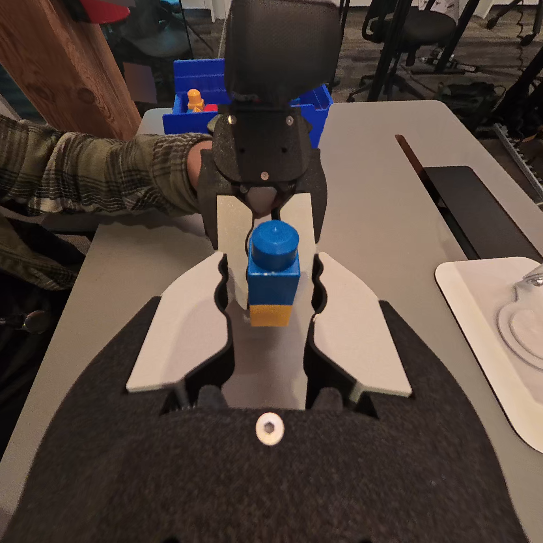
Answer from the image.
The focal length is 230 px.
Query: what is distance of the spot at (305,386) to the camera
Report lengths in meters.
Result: about 0.258 meters
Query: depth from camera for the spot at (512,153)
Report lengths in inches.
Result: about 65.8 inches
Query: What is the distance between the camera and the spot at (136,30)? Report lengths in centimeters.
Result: about 168.3 centimeters
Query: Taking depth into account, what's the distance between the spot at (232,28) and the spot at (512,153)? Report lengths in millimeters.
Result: about 2512 millimeters
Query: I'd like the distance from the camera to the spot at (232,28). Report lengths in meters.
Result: about 0.081 meters
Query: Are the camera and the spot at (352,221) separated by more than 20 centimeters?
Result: yes
